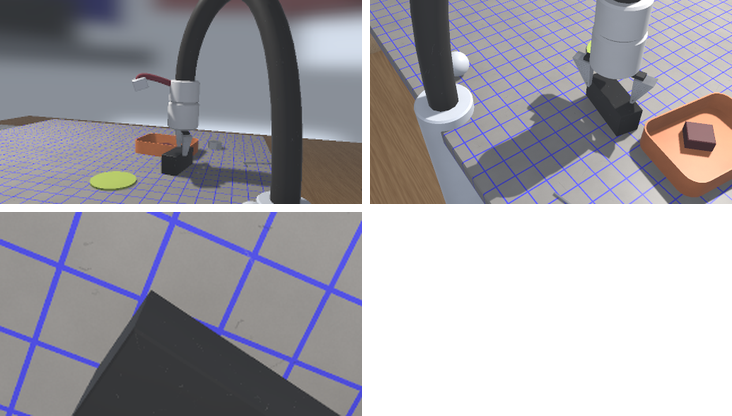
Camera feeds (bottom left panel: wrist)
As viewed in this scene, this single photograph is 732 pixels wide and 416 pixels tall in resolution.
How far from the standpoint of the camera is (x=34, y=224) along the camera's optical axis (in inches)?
7.38

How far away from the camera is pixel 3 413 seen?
0.209 m

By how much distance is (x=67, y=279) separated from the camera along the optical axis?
0.192 metres

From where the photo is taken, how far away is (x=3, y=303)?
19.6 centimetres

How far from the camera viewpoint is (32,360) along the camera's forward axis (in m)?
0.202

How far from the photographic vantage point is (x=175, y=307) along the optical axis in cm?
19.1

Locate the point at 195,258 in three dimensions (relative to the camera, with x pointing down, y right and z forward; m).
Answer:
(-0.020, 0.006, 0.187)

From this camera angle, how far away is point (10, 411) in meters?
0.209

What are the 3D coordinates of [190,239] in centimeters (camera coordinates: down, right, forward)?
(-2.6, 0.4, 18.5)

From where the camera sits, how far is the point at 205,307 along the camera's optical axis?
0.192 meters

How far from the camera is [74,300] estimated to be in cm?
19.4
